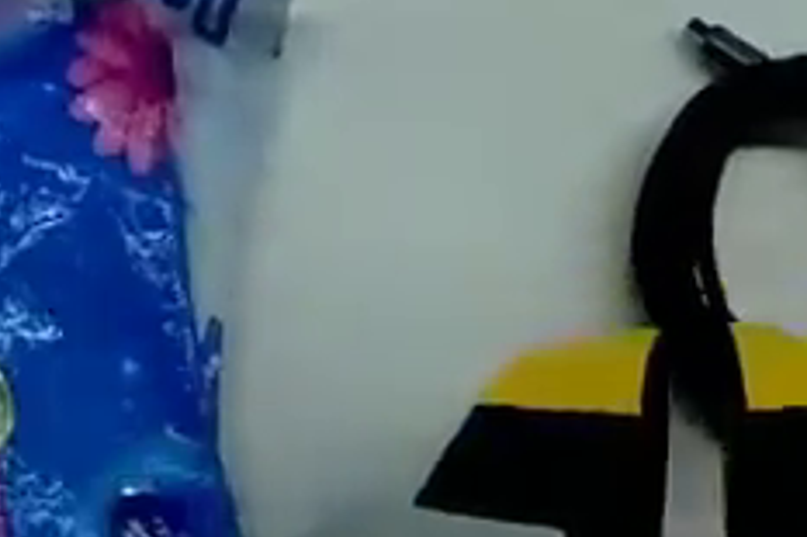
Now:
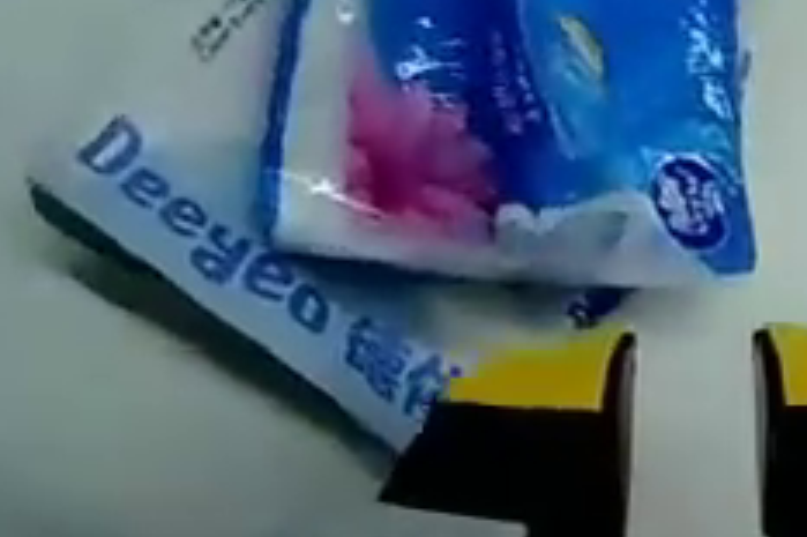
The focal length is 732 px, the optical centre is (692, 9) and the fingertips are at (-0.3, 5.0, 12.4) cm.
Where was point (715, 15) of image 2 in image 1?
[159, 268]
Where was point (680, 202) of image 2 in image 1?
out of view
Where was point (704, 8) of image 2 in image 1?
[149, 260]
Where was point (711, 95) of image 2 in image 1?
[169, 387]
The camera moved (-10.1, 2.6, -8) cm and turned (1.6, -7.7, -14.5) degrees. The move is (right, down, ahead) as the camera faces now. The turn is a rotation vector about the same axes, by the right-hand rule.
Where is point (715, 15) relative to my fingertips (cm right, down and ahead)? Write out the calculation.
Same point in image 1: (159, 268)
Lens distortion: too large to triangulate
Estimated depth ≈ 18.9 cm
Right of the camera = (x - centre x) · depth / focal length = (715 - 692) · 18.9 / 732 = 0.6 cm
Down from the camera = (y - centre y) · depth / focal length = (15 - 9) · 18.9 / 732 = 0.2 cm
From the fingertips = (right, down, depth) - fingertips = (0.6, 0.2, 18.9) - (-0.3, 5.0, 12.4) = (0.9, -4.8, 6.5) cm
Between the fingers? no
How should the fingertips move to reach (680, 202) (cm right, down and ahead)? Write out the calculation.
Same point in image 1: out of view, so can't triangulate
Estimated depth ≈ 15.9 cm
Right of the camera = (x - centre x) · depth / focal length = (680 - 692) · 15.9 / 732 = -0.3 cm
Down from the camera = (y - centre y) · depth / focal length = (202 - 9) · 15.9 / 732 = 4.2 cm
From the fingertips = (right, down, depth) - fingertips = (-0.3, 4.2, 15.9) - (-0.3, 5.0, 12.4) = (0.0, -0.8, 3.5) cm
Between the fingers? no
